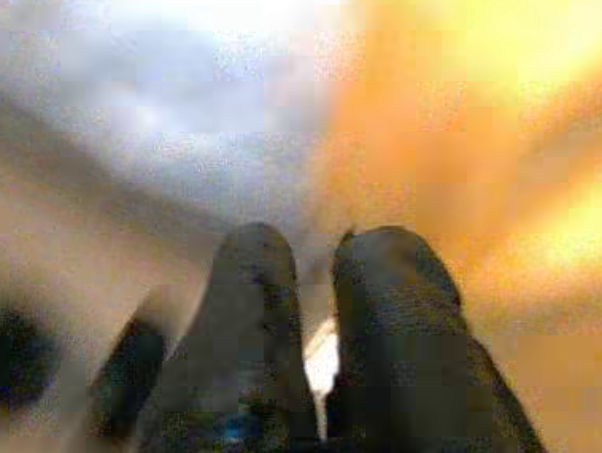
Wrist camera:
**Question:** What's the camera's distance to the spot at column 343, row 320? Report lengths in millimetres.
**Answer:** About 80 mm

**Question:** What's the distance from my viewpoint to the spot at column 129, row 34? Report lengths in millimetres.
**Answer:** About 217 mm

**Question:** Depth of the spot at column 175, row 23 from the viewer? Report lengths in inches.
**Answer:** About 8.2 in

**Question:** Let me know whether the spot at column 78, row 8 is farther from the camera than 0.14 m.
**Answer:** Yes

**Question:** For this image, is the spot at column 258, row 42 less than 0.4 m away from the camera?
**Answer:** Yes

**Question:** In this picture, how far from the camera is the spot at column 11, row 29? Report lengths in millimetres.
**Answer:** About 244 mm

